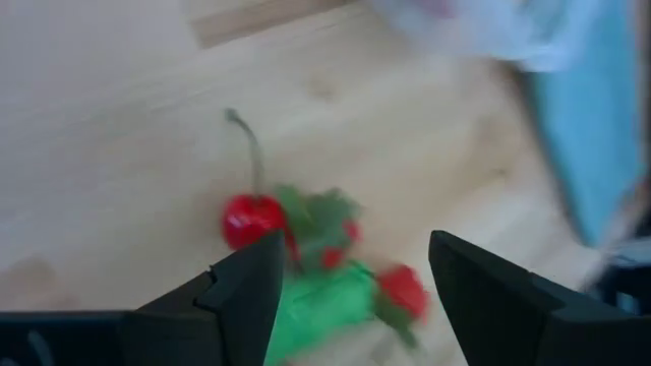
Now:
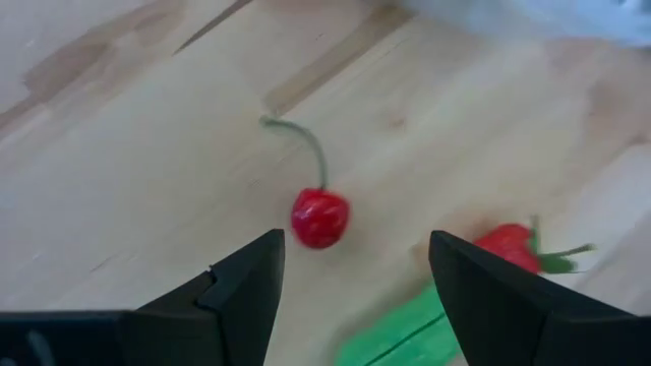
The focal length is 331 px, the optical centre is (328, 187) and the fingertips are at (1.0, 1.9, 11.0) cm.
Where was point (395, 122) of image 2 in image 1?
[321, 92]
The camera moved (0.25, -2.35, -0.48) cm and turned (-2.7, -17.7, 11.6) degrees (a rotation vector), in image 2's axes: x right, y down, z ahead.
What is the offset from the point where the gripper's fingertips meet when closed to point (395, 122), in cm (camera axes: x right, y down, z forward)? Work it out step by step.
Match in image 1: (321, 92)
Lens distortion: small
Corrected for the turn = (321, 92) rotated by (2.7, 17.7, -11.6) degrees = (404, 64)
Disparity in y = 64 - 122 = -58 px
Pixels from centre = 64 - 187 = -123 px
Depth = (focal length * move down - pixels from centre * move ahead) / disparity = (331 * (-2.35) - (-123) * (-0.48)) / (-58) = (-777.85 - 59.04) / (-58) = -836.89 / (-58) = 14.4 cm
Right of the camera = (x - centre x) * depth / focal length = (395 - 328) * 14.4 / 331 = 2.9 cm
Down from the camera = (y - centre y) * depth / focal length = (122 - 187) * 14.4 / 331 = -2.8 cm
From the fingertips = (right, down, depth) - fingertips = (2.9, -2.8, 14.4) - (1.0, 1.9, 11.0) = (1.9, -4.7, 3.4) cm
Would closing now pinch that exact spot? no
